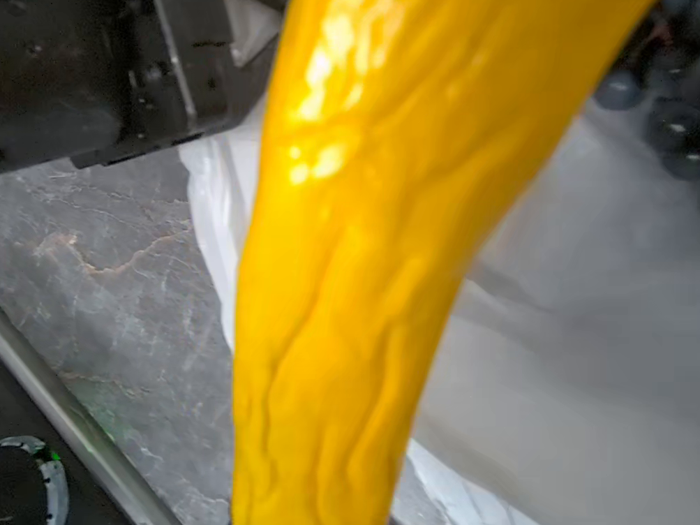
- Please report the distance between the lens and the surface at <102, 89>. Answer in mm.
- About 124 millimetres
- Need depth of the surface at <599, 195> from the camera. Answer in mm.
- About 210 millimetres
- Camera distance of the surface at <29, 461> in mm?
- About 236 millimetres
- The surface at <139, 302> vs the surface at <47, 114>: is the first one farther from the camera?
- Yes
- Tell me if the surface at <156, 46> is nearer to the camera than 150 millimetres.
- Yes
